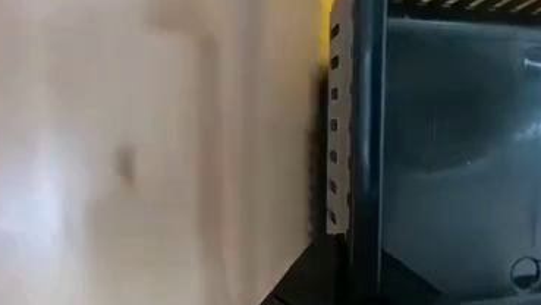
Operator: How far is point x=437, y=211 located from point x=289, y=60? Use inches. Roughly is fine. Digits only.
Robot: 4
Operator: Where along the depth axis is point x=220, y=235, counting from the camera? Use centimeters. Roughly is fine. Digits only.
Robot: 25
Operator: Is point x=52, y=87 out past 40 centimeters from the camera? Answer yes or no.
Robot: no
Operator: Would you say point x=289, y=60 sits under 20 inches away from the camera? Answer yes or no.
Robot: yes
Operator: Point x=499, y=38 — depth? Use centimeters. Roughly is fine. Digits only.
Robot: 22
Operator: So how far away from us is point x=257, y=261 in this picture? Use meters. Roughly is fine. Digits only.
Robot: 0.26
